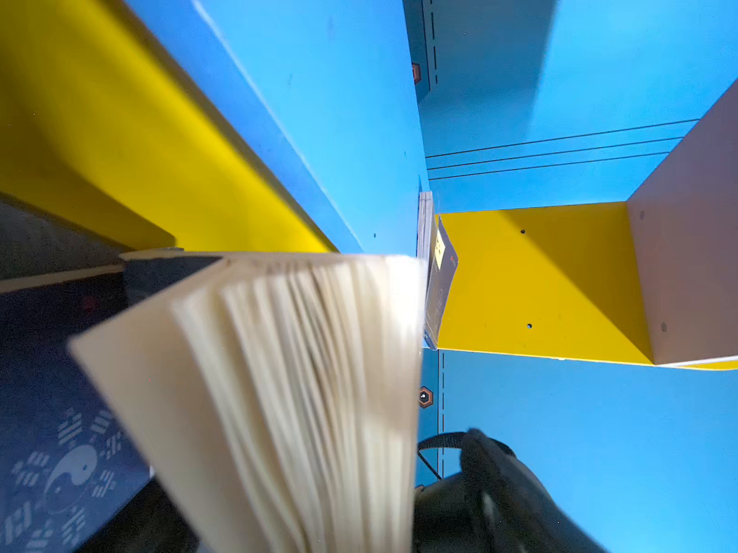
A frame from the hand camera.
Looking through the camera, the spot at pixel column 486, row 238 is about 48.4 cm away.
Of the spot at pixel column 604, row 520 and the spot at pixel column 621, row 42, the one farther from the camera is the spot at pixel column 604, row 520.
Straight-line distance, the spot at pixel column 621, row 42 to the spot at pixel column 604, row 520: 75.0 cm.
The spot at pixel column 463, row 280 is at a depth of 47.4 cm.
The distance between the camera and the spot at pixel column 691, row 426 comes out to 65.0 cm.
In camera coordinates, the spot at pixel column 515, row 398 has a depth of 73.2 cm.
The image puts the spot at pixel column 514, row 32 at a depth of 43.5 cm.
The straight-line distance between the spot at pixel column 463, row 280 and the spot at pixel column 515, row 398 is 40.4 cm.
